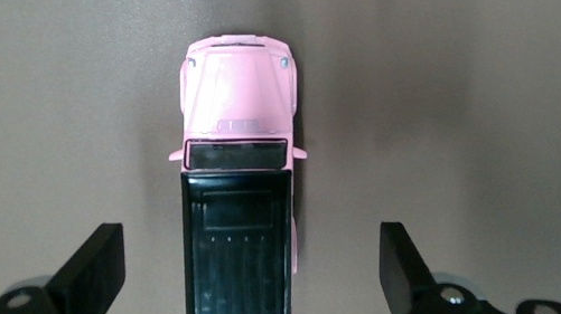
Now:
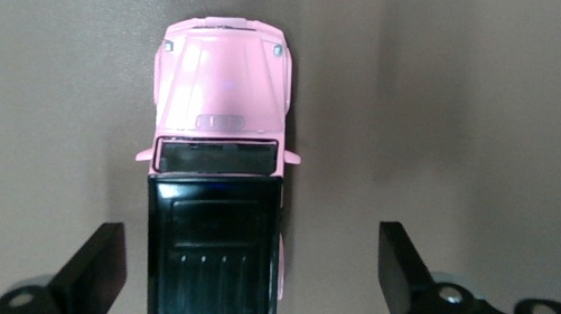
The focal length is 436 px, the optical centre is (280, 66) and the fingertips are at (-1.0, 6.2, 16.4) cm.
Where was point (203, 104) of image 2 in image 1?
[222, 111]
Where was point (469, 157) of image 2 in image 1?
[462, 140]
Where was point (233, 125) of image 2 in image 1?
[249, 128]
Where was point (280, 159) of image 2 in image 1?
[289, 155]
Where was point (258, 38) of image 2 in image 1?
[266, 52]
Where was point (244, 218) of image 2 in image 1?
[260, 205]
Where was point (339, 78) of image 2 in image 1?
[340, 79]
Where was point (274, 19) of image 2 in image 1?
[281, 32]
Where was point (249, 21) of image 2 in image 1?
[258, 37]
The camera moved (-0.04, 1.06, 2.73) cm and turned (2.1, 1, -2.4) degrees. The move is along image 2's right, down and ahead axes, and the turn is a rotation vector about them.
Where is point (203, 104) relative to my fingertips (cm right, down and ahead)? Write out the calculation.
In image 1: (222, 111)
Lens distortion: small
Without the rotation = (222, 111) rotated by (-2.1, -1, 2.4) degrees = (212, 125)
Shift in y = 125 - 104 = 21 px
Pixels from centre = 125 - 66 = 59 px
Depth = (focal length * move down - pixels from centre * move ahead) / shift = (436 * 1.06 - 59 * 2.73) / 21 = (462.16 - 161.07) / 21 = 301.09 / 21 = 14.3 cm
Right of the camera = (x - centre x) * depth / focal length = (203 - 280) * 14.3 / 436 = -2.5 cm
Down from the camera = (y - centre y) * depth / focal length = (104 - 66) * 14.3 / 436 = 1.2 cm
From the fingertips = (right, down, depth) - fingertips = (-2.5, 1.2, 14.3) - (-1.0, 6.2, 16.4) = (-1.5, -5.0, -2.1) cm
Between the fingers? no
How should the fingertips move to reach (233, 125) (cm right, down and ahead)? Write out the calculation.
In image 1: (249, 128)
Lens distortion: small
Without the rotation = (249, 128) rotated by (-2.1, -1, 2.4) degrees = (238, 143)
Shift in y = 143 - 125 = 18 px
Pixels from centre = 143 - 66 = 77 px
Depth = (focal length * move down - pixels from centre * move ahead) / shift = (436 * 1.06 - 77 * 2.73) / 18 = (462.16 - 210.21) / 18 = 251.95 / 18 = 14.0 cm
Right of the camera = (x - centre x) * depth / focal length = (233 - 280) * 14.0 / 436 = -1.5 cm
Down from the camera = (y - centre y) * depth / focal length = (125 - 66) * 14.0 / 436 = 1.9 cm
From the fingertips = (right, down, depth) - fingertips = (-1.5, 1.9, 14.0) - (-1.0, 6.2, 16.4) = (-0.5, -4.3, -2.4) cm
Between the fingers? no
